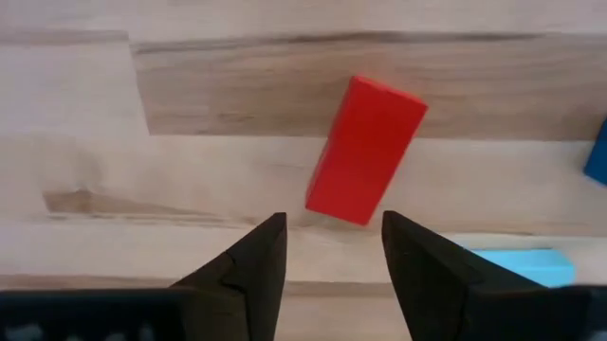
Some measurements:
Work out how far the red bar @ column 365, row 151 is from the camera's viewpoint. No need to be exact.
Roughly 5 in.
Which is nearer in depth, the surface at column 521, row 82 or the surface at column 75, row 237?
The surface at column 521, row 82.
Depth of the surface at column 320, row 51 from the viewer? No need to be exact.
Roughly 5 in.
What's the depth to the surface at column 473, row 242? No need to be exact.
Roughly 7 in.
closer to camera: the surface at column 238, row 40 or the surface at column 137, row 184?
The surface at column 238, row 40.
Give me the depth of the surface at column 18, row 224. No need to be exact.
Roughly 7 in.
